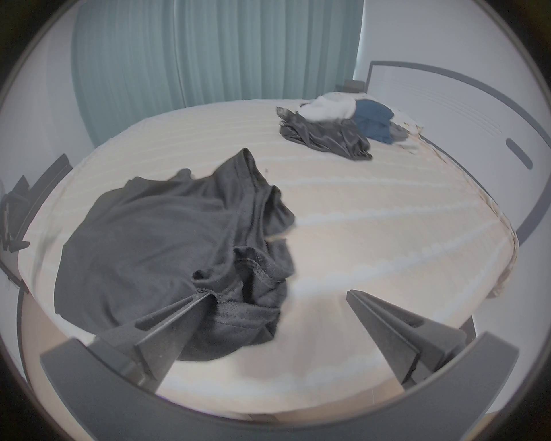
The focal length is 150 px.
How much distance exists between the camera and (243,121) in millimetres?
462

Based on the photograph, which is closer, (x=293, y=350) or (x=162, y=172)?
(x=293, y=350)

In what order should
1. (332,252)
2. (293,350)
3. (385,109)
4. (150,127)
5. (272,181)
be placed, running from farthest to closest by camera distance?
(150,127)
(385,109)
(272,181)
(332,252)
(293,350)

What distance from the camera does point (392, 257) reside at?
0.138m

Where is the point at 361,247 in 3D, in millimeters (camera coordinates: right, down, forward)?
(95, 29, 148)

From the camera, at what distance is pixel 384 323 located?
0.164 ft

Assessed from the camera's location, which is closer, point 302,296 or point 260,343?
point 260,343

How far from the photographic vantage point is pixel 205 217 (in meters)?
0.143

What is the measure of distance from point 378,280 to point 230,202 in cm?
17.5

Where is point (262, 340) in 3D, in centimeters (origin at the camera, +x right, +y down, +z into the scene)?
(-0.9, 8.6, 9.0)

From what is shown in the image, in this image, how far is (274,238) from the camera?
0.502 ft

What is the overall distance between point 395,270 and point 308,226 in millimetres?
109

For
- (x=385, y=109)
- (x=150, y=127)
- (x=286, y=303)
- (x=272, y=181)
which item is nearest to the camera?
(x=286, y=303)

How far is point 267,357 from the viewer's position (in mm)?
85

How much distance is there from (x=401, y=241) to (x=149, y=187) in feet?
1.064

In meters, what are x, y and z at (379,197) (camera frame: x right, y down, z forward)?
(0.166, -0.038, 0.207)

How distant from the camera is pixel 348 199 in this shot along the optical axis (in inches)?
7.82

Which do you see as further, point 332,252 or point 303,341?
point 332,252

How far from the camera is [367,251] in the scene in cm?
14.4

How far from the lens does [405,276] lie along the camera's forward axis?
0.123 m

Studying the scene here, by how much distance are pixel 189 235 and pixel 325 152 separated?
30.0cm

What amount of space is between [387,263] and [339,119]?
1.166ft

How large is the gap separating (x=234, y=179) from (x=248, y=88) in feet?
5.076
